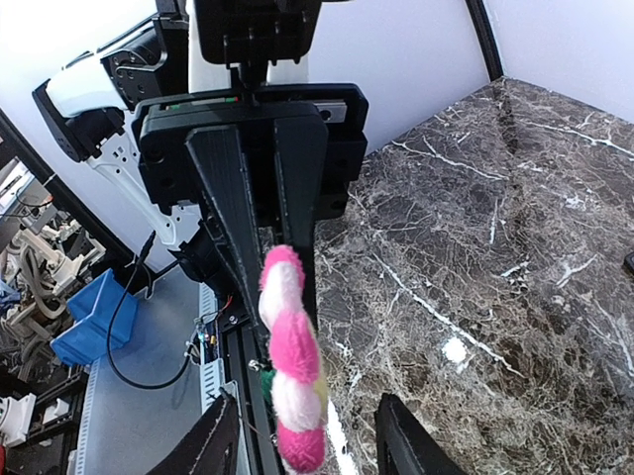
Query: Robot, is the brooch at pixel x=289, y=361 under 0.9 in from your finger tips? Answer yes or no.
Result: no
